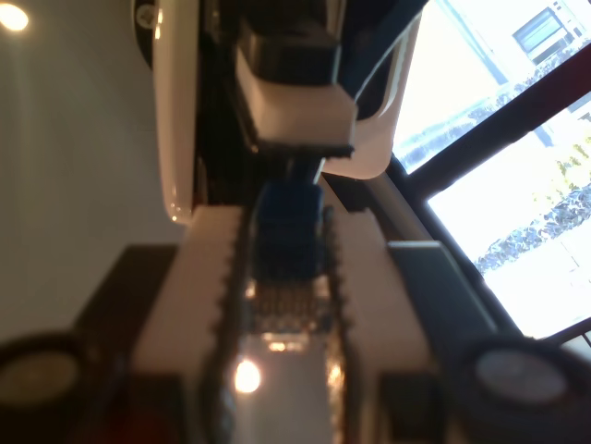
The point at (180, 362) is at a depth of 3 in.
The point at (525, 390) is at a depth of 3 in.
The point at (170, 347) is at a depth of 3 in.
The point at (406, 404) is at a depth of 3 in.
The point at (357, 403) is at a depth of 3 in.
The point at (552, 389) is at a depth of 3 in.
